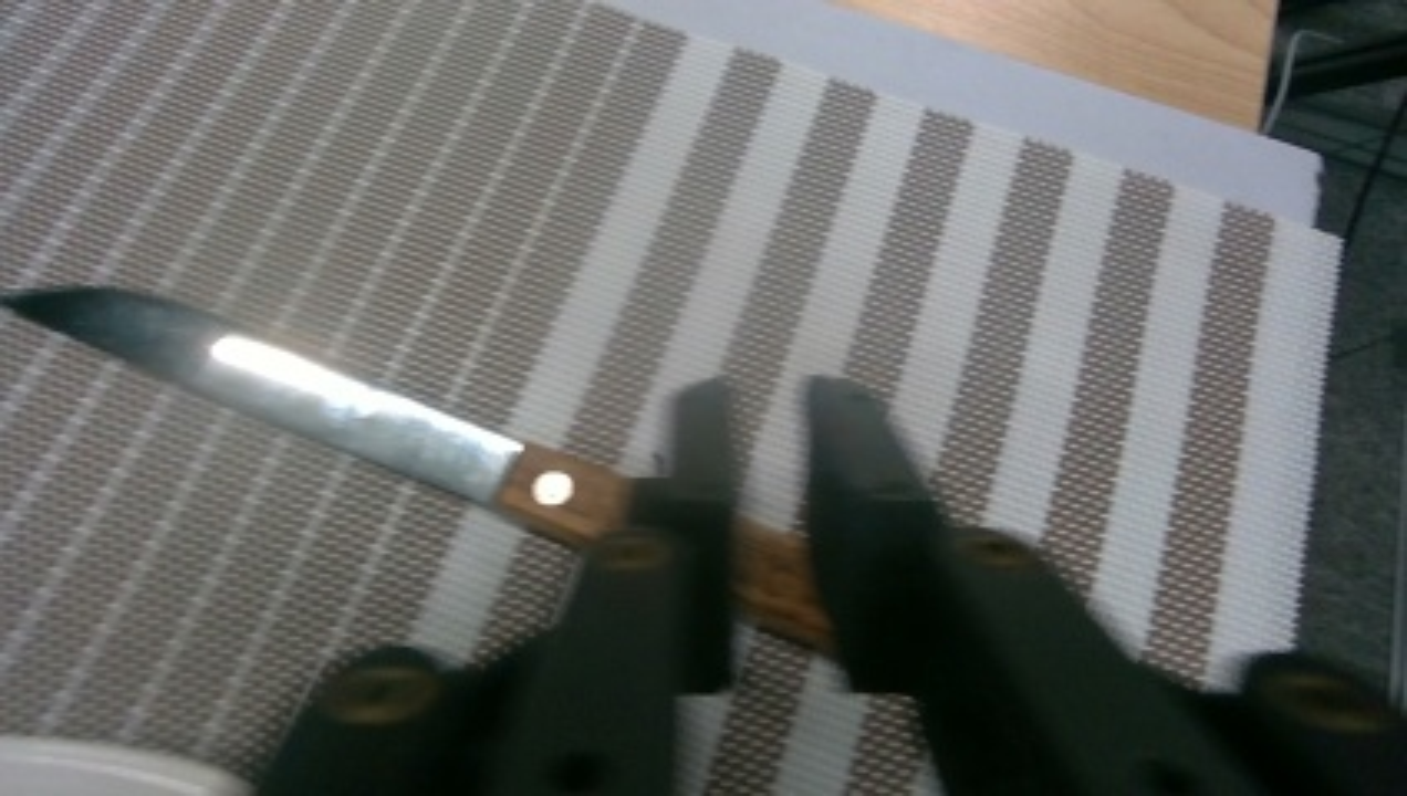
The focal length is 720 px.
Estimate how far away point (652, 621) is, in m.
0.06
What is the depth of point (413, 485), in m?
0.14
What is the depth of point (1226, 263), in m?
0.16
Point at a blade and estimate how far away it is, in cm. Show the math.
Location: (147, 330)
Edge pixels: (246, 411), (273, 347)
Size in pixels = √((273 - 246)² + (411 - 347)²) = 69 px
Real size ≈ 1.4 cm
Depth = focal length × real size / size in pixels = 720 × 1.4 / 69 = 14.6 cm
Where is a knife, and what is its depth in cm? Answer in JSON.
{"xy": [565, 495], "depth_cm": 12.7}
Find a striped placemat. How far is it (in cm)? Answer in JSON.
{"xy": [549, 207], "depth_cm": 15.5}
